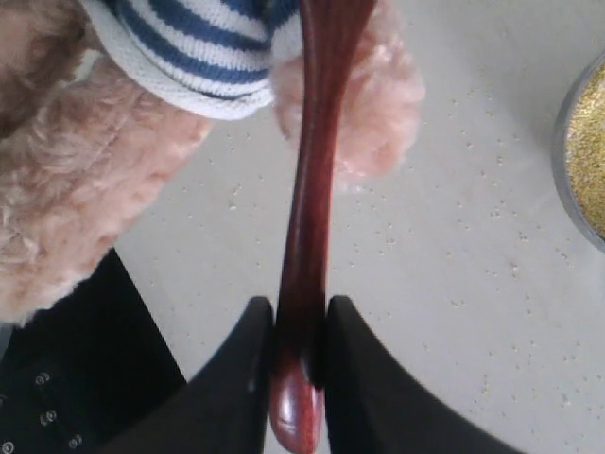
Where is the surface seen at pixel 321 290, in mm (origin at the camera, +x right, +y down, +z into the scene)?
(5, 19, 107)

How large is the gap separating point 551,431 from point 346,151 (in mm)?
285

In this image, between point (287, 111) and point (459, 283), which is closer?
point (287, 111)

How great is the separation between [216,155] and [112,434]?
0.22 m

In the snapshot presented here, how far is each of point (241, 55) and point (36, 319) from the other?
0.31 m

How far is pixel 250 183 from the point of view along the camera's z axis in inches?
13.44

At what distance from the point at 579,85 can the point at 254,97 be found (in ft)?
0.55

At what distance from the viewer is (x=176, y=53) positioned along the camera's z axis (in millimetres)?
167

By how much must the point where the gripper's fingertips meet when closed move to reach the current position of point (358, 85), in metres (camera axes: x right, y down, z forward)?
(0.017, -0.067, 0.013)

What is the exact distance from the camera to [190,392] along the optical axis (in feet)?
0.24

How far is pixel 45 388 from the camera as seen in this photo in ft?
1.12

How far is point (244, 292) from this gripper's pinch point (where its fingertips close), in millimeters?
233

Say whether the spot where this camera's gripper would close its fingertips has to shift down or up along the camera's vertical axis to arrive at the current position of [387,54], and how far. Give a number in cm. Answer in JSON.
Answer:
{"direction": "up", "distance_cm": 7.6}

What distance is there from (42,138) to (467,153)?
249 millimetres

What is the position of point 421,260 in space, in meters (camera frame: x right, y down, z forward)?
(0.083, 0.037, 0.322)

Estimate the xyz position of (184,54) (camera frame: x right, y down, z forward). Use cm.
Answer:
(-4.1, -5.4, 16.6)

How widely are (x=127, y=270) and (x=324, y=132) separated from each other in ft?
0.98

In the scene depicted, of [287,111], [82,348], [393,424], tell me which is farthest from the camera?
[82,348]

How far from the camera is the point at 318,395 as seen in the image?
4.13 inches

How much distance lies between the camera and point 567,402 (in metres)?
0.31

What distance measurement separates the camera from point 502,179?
1.014ft

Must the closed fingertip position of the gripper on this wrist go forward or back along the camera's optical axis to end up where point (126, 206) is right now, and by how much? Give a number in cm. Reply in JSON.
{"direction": "forward", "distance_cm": 6.8}

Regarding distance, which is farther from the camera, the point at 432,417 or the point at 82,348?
the point at 82,348

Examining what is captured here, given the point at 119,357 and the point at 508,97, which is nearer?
the point at 508,97

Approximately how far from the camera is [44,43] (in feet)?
0.63

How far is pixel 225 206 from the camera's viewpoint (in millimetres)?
346

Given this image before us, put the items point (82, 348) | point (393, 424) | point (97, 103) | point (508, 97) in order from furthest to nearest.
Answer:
point (82, 348) > point (508, 97) > point (97, 103) > point (393, 424)
